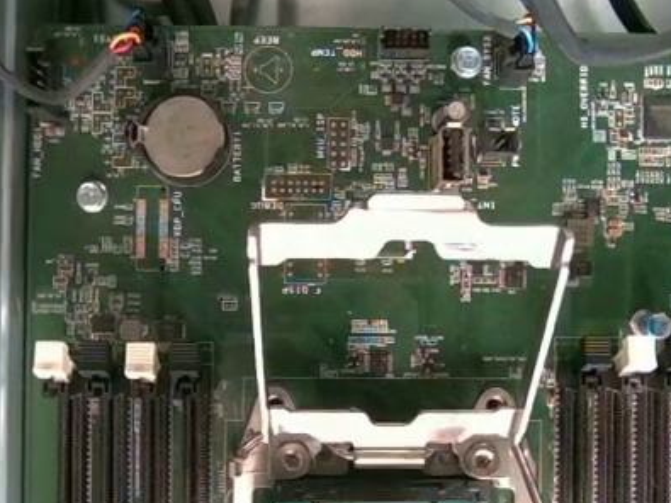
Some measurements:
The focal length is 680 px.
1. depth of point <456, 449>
16.1 centimeters
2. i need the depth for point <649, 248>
17.3 centimeters
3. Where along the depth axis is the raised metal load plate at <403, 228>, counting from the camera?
12.4 centimeters
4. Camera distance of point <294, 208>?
17.2 centimeters
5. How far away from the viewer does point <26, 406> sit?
16.4 centimeters
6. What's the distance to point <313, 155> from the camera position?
17.3 centimeters
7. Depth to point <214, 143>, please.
16.7 centimeters
